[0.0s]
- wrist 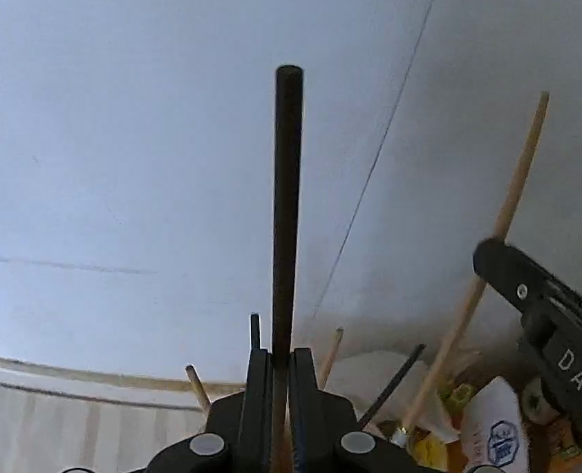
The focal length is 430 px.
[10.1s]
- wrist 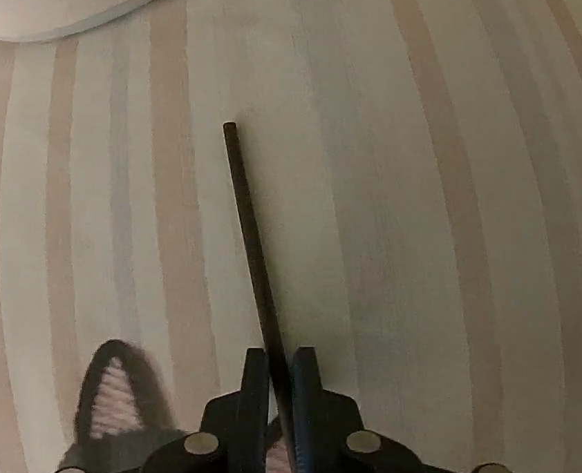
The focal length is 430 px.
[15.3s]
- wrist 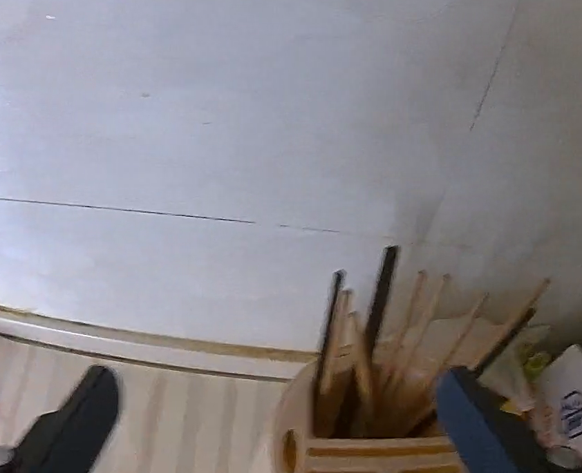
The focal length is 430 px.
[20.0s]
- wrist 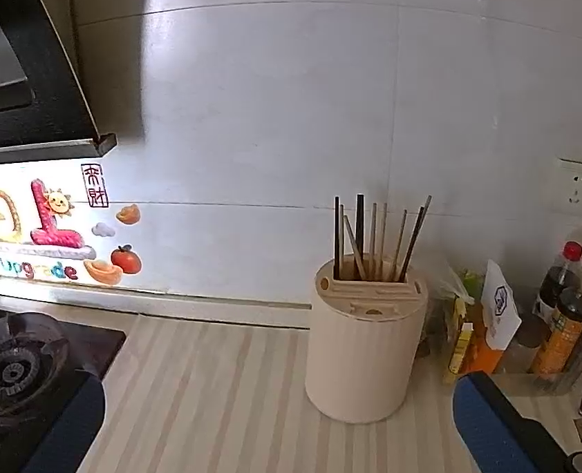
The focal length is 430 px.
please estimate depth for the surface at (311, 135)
about 54.8 cm
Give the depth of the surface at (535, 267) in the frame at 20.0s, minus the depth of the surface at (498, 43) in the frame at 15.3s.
44.3 cm
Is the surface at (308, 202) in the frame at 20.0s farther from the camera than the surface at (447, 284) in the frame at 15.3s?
yes
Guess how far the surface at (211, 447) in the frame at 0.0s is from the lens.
about 7.2 cm
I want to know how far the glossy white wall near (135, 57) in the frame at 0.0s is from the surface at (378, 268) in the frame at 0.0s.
about 19.8 cm
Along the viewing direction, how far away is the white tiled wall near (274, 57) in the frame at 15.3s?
about 19.9 cm
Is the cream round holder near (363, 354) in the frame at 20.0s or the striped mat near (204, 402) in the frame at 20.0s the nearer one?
the cream round holder
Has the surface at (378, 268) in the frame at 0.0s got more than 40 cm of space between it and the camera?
no
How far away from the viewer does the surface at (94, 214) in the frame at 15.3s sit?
about 28.3 cm
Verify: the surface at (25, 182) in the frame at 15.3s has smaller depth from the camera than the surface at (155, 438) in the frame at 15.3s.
yes
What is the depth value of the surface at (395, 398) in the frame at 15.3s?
about 26.3 cm
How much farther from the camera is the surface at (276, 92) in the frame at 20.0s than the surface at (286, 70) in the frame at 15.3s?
31.6 cm
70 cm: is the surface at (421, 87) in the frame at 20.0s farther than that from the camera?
no
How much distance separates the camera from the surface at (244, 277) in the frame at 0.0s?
about 28.4 cm
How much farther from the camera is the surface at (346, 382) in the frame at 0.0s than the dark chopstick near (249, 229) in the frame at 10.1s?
17.3 cm
